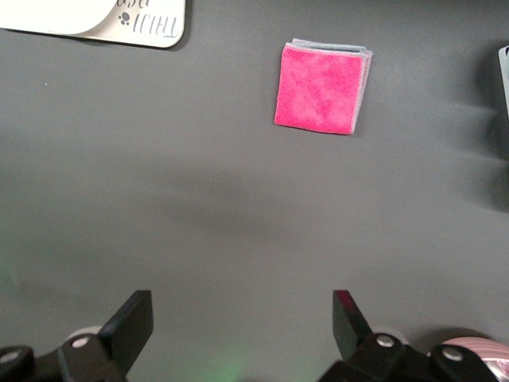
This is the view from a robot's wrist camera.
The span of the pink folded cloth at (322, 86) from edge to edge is 11.9 centimeters.
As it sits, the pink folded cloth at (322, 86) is 1.9 centimeters tall.
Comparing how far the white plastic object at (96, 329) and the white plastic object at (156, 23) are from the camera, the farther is the white plastic object at (96, 329).
